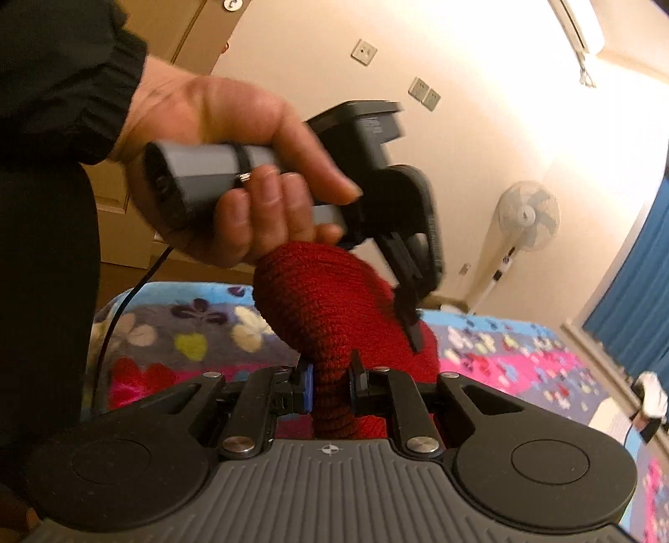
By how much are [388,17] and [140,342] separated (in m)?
1.31

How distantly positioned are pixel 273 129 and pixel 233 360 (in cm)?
21.7

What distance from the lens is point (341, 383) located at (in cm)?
12.4

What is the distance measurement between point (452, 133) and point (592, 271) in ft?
4.19

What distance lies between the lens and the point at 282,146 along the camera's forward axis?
6.11 inches

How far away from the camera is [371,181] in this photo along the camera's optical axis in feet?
0.61

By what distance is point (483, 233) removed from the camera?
188.2 centimetres

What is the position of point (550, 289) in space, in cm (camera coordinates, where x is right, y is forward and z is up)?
(145.1, 170.8, -6.6)

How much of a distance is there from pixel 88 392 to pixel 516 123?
80.43 inches

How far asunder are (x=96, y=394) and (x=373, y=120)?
29.5 centimetres

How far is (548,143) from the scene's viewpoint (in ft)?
5.33

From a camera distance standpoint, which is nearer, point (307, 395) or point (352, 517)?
point (352, 517)

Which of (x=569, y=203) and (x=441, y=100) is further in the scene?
(x=569, y=203)

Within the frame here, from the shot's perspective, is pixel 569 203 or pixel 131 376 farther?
pixel 569 203

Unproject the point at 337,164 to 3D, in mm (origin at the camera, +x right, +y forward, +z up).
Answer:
(4, 188, 72)

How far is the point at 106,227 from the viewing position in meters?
0.84

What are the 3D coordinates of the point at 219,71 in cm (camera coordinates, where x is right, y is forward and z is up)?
(-36.9, 82.3, 68.8)

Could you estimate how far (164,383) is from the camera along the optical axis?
8.91 inches

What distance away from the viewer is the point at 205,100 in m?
0.13

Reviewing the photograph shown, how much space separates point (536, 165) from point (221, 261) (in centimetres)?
225.1

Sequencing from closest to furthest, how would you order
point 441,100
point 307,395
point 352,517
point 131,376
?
1. point 352,517
2. point 307,395
3. point 131,376
4. point 441,100

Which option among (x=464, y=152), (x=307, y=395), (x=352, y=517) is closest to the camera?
(x=352, y=517)

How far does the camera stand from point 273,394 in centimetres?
8.6
